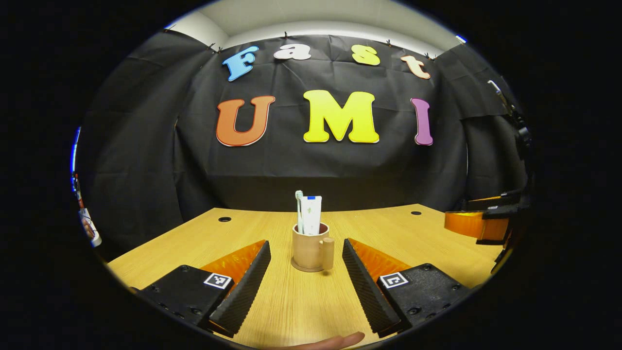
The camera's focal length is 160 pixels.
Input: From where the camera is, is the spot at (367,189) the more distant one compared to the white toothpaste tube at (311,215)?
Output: yes
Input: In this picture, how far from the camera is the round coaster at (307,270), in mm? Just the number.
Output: 260
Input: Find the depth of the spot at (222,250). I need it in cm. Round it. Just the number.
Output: 30
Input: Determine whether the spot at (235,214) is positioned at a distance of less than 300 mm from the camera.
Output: no
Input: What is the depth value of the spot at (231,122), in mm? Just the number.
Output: 599
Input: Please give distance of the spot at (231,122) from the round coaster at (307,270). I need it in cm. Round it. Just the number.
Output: 69
